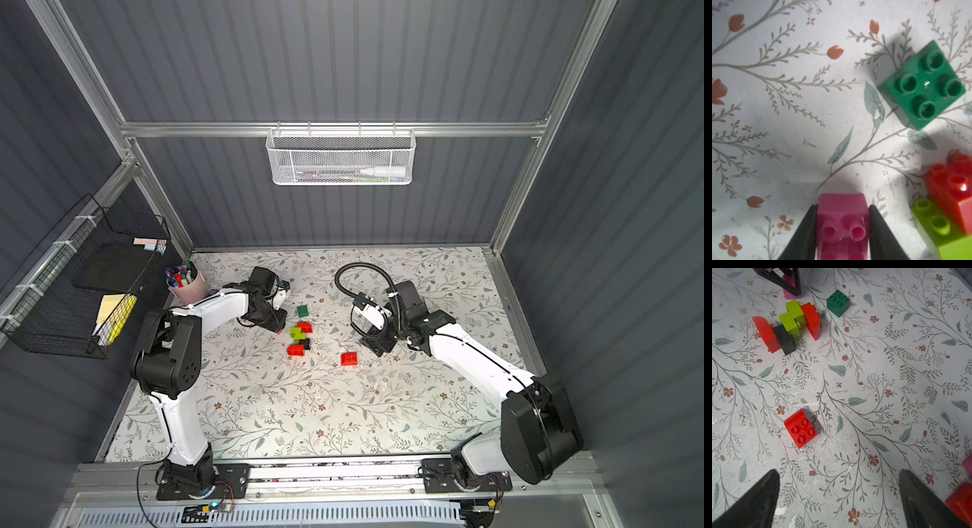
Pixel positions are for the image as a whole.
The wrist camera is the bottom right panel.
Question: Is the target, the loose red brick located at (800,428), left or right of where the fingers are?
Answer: Should be left.

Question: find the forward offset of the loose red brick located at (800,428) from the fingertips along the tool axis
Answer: 4.2 in or so.

